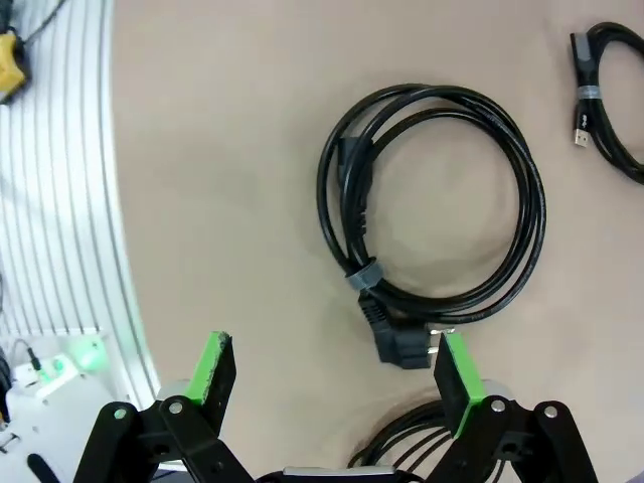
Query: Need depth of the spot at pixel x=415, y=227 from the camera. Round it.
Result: Approx. 0.24 m
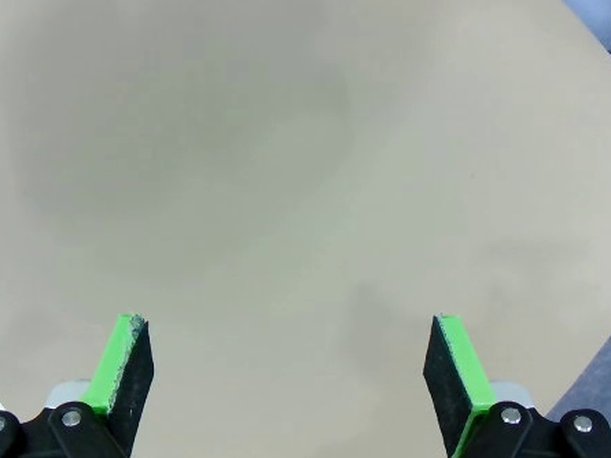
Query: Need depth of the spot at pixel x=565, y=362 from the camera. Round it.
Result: Approx. 0.36 m
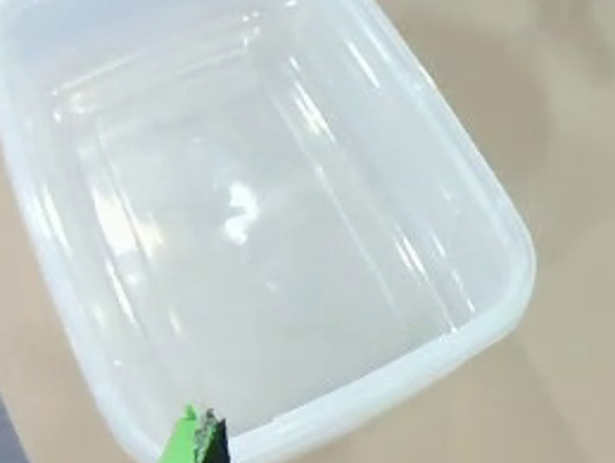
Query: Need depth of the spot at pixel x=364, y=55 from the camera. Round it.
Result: Approx. 0.47 m
